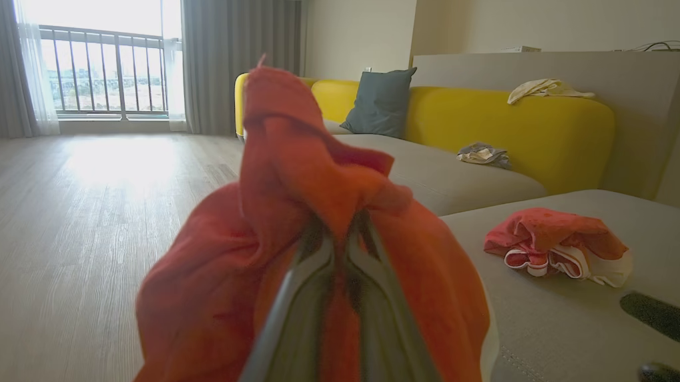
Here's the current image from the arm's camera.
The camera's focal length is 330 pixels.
Camera distance of pixel (534, 183)? Roughly is fine. Answer: I'd estimate 4 feet.
Depth to pixel (212, 13), please. Roughly is fine. Answer: About 10 feet from the camera.
Quick one: depth of pixel (615, 171)? Roughly is fine. Answer: I'd estimate 4 feet.
Any idea how far pixel (212, 13) is from pixel (406, 175)? Roughly is fine. Answer: The distance is about 10 feet.
Camera-to-pixel (329, 25) range? Roughly is fine. Answer: Approximately 11 feet.
what's the real distance pixel (329, 25) to pixel (534, 183)
Roughly is fine. Answer: They're about 9 feet apart.
Report the depth value at pixel (51, 36). Roughly is fine. Answer: Close to 8 feet.
